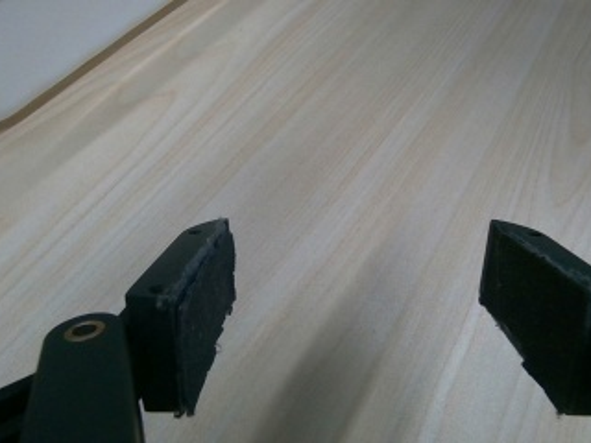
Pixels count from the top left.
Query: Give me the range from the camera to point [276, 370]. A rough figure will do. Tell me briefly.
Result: 13 cm, roughly.
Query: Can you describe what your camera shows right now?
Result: My two dark gripper fingers are open above a pale wood-grain surface, with part of a whitish area with a brown edge in the top left corner.
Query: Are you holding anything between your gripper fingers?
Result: No, nothing.
